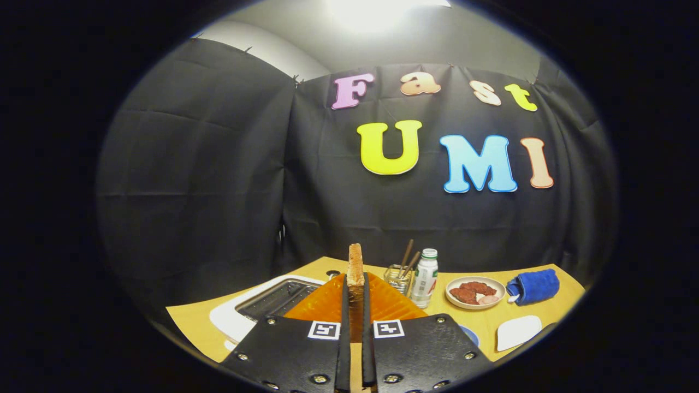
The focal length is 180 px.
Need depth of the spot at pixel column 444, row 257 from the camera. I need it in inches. roughly 27.4 inches
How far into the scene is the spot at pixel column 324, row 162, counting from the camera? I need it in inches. roughly 35.8 inches
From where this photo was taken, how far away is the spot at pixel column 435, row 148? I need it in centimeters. roughly 73.3 centimeters
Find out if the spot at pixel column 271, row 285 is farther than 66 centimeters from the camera no
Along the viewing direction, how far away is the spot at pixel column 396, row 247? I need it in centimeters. roughly 78.7 centimeters
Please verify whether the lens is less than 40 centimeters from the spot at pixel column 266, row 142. no
